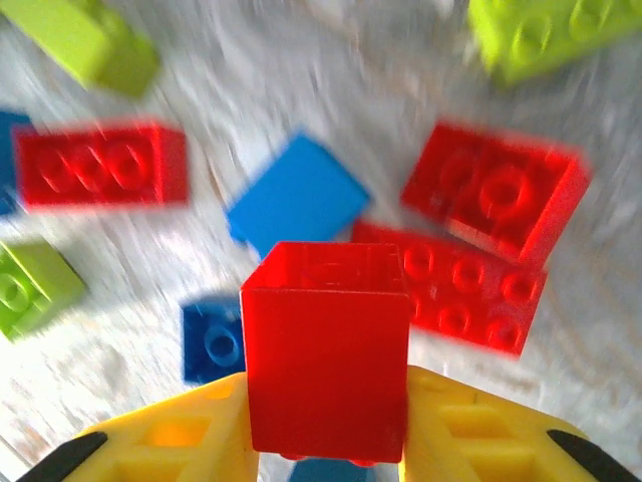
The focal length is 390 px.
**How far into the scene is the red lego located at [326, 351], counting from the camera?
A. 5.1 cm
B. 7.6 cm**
B

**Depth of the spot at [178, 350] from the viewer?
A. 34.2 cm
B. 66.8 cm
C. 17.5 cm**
C

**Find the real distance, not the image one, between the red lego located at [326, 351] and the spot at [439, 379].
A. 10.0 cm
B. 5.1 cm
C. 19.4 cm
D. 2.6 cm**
D

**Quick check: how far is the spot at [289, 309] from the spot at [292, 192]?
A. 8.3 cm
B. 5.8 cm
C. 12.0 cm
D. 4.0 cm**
B

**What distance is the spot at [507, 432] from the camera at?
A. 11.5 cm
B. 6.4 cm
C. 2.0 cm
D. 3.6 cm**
B

